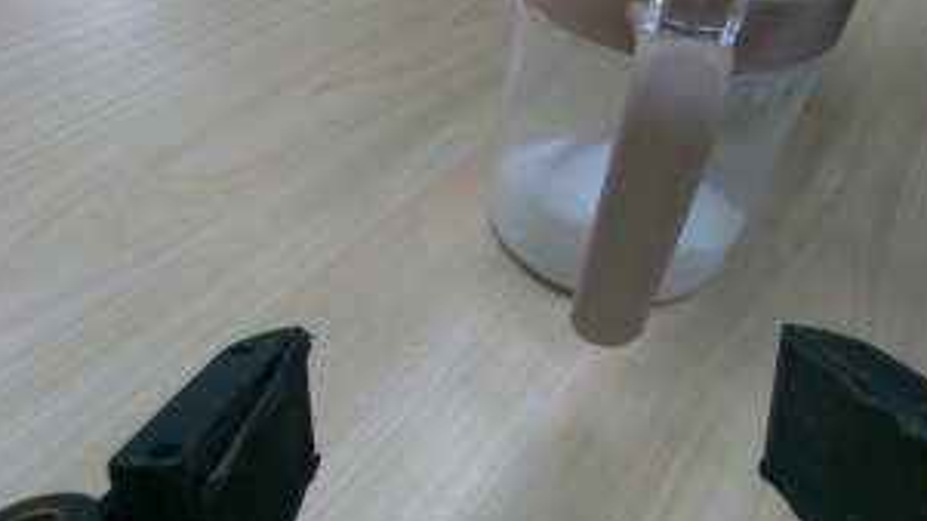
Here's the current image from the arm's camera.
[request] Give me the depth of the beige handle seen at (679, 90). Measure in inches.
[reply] Approximately 4.6 in.
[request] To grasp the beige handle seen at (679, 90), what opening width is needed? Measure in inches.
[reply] Approximately 0.7 in.
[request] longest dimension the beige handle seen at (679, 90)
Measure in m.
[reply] Approximately 0.068 m.
